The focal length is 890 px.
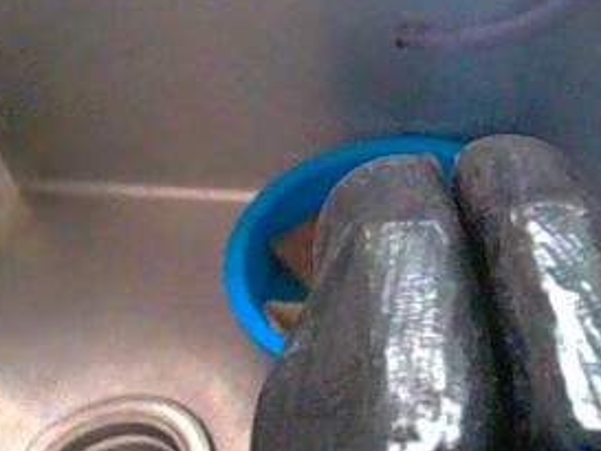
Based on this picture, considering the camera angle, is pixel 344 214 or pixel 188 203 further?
pixel 188 203

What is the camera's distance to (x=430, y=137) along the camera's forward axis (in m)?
0.453

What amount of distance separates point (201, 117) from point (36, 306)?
0.140 m

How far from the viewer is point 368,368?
0.197 feet

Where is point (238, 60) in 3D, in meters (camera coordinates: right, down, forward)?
(-0.032, -0.087, 0.459)

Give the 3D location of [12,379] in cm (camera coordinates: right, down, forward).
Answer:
(-14.8, 7.9, 46.8)

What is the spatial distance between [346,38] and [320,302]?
37.8 cm

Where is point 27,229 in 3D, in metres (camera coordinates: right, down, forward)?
(-0.165, 0.002, 0.548)

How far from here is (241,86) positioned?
47.1 cm

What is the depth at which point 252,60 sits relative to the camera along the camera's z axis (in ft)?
1.500

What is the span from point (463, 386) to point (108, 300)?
1.470 ft

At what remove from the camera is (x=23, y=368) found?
472 mm

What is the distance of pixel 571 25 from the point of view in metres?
0.388

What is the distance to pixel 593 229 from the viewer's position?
7.0 cm

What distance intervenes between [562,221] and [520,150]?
16 millimetres

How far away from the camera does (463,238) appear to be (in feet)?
0.243

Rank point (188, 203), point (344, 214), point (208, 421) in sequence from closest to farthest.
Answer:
point (344, 214) < point (208, 421) < point (188, 203)

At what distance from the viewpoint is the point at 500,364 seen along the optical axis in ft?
0.205

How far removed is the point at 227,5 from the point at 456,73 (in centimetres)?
11.9

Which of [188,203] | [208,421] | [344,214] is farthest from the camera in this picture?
[188,203]

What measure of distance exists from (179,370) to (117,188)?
15.0cm
